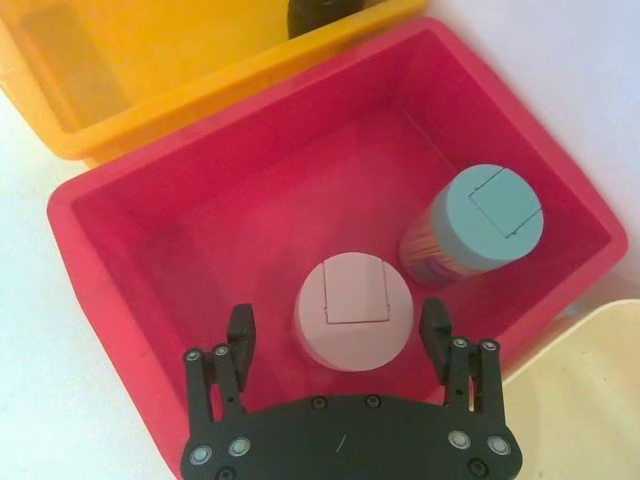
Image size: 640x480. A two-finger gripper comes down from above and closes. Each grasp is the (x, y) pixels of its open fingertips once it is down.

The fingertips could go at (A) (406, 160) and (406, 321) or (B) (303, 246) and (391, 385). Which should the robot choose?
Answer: B

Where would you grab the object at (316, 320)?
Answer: [[313, 249], [376, 383]]

